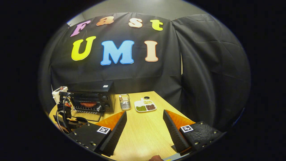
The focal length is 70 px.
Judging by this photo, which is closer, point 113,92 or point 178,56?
point 113,92

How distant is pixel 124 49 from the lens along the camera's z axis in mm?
651

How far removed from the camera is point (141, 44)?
0.689m

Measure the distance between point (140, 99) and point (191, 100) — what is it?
62.2 cm

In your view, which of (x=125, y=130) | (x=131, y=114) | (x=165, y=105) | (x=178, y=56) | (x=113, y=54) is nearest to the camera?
(x=125, y=130)

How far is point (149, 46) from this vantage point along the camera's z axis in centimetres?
71.9

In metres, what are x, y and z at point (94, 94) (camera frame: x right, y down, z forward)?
(-0.297, 0.092, 0.354)

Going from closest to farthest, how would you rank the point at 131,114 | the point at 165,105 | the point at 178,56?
1. the point at 131,114
2. the point at 165,105
3. the point at 178,56

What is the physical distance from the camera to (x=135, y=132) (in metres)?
0.264

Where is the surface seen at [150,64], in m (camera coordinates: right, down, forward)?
(0.073, -0.216, 0.769)

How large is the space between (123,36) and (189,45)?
784 mm

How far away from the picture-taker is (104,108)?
380 mm

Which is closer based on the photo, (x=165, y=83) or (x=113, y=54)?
(x=113, y=54)

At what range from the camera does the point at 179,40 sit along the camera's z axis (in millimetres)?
734

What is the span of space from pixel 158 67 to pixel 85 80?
864mm

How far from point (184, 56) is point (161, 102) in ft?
2.222

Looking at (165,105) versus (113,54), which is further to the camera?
(113,54)

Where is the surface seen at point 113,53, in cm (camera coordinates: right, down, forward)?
(-31.1, -33.2, 63.1)

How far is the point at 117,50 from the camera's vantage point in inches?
25.10

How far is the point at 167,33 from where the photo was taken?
28.92 inches

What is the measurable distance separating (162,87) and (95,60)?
84.7cm

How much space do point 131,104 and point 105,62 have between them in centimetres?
52.8

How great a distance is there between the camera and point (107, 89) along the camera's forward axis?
39.2 centimetres
